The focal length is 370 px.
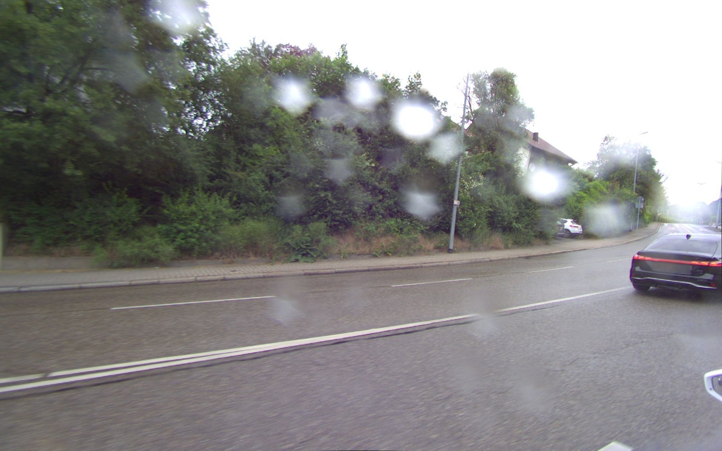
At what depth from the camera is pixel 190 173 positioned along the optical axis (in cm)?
1183

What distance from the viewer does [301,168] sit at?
1382 cm

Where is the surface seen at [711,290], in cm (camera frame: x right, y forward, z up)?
(687, 732, -119)

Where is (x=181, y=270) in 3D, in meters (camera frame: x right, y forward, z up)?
(-5.32, 10.79, -1.18)

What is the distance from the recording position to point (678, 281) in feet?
24.2

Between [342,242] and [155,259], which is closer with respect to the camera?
[155,259]

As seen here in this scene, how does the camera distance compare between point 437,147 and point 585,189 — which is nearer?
point 437,147

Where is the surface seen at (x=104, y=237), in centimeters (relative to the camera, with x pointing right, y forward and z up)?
(-791, 1130, -27)

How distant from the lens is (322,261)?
1304 centimetres

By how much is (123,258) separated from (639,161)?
155 feet

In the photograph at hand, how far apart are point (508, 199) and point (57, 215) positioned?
20.7 m

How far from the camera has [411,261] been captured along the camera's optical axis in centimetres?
1407

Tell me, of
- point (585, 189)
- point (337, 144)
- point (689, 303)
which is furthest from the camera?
point (585, 189)

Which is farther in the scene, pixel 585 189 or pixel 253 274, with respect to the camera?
pixel 585 189

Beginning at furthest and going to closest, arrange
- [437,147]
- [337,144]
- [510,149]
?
[510,149], [437,147], [337,144]

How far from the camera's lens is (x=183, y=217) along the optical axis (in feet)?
39.1

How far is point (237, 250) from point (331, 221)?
3.98m

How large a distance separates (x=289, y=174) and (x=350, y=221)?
3.27 m

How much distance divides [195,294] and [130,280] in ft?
8.34

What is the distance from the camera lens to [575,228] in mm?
28698

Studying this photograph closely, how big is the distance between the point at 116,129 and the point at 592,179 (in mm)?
40043

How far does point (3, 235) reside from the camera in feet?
33.7

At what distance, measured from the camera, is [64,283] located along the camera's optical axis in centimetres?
890
